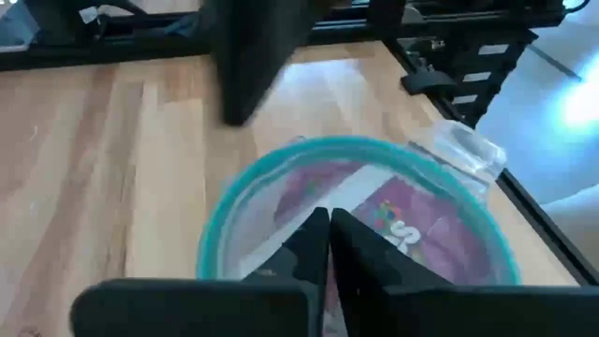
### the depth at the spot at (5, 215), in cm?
18.7 centimetres

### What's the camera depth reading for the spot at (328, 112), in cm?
26.0 centimetres

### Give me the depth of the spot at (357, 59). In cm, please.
31.3 centimetres

